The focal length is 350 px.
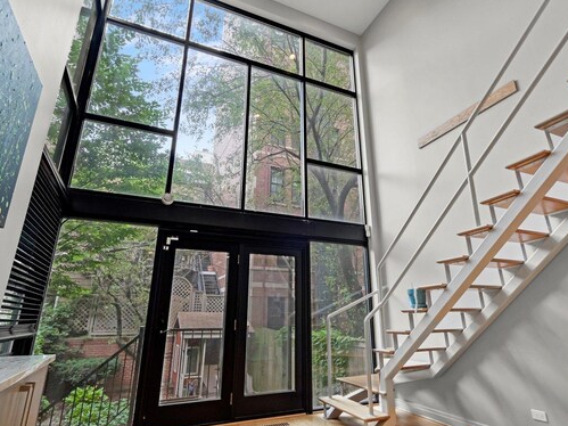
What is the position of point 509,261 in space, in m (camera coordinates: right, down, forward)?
(1.94, 0.42, 2.86)

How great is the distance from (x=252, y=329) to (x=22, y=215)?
9.06ft

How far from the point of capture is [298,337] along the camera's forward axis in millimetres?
4641

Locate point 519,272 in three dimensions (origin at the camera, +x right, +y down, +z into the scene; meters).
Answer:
(2.10, 0.53, 2.96)

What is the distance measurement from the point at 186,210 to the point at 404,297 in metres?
3.10

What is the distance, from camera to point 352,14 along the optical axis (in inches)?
237

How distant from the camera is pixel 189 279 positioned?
170 inches

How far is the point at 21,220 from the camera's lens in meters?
2.58

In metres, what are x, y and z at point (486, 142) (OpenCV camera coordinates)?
(2.22, -0.77, 3.62)

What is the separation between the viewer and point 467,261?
2880 mm

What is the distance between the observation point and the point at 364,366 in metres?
4.85

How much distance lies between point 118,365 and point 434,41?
18.4 ft

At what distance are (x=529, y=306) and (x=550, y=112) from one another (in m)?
1.83

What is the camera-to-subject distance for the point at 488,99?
145 inches

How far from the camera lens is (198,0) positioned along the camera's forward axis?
5494mm

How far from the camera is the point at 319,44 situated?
246 inches

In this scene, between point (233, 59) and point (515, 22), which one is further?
point (233, 59)

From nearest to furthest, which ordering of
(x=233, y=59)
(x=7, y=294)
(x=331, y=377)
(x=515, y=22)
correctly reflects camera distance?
(x=7, y=294)
(x=515, y=22)
(x=331, y=377)
(x=233, y=59)

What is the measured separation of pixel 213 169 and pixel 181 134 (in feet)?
2.03

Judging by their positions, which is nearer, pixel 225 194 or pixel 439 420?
pixel 439 420

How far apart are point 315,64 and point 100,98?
350 centimetres

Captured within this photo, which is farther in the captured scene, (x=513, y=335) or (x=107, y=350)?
(x=107, y=350)

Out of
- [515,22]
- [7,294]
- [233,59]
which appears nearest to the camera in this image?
[7,294]
